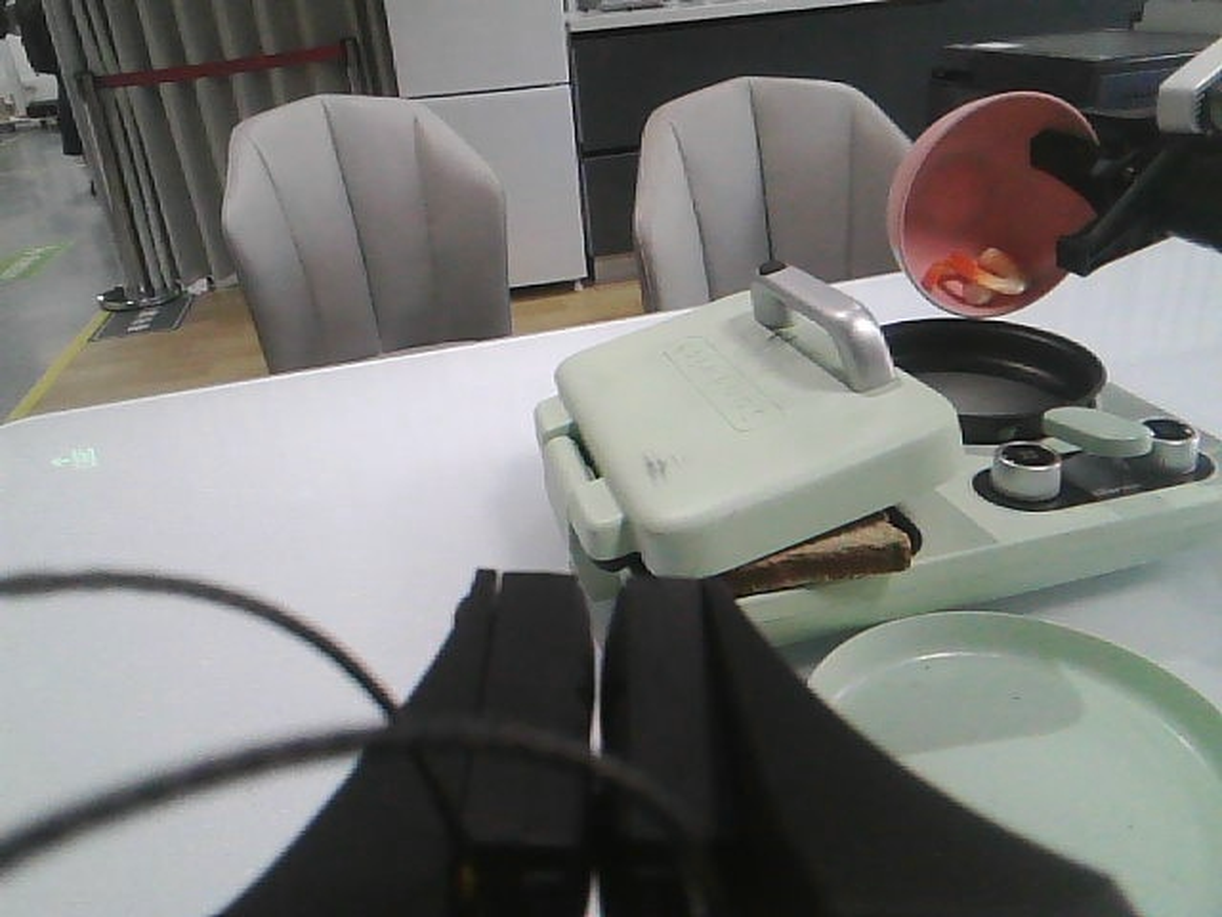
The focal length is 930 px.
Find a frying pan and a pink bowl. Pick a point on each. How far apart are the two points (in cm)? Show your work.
Frying pan: pixel (1003, 371), depth ≈ 65.3 cm
Pink bowl: pixel (969, 195), depth ≈ 60.4 cm
Offset in the image plane ≈ 11.8 cm
Depth offset = 65.3 − 60.4 = 4.9 cm
Straight-line distance = √(offset in the image plane² + depth offset²) = √(11.8² + 4.9²) = 12.8 cm
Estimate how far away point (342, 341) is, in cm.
174.3
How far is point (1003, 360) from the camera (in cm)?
66.4
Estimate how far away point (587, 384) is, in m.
0.583
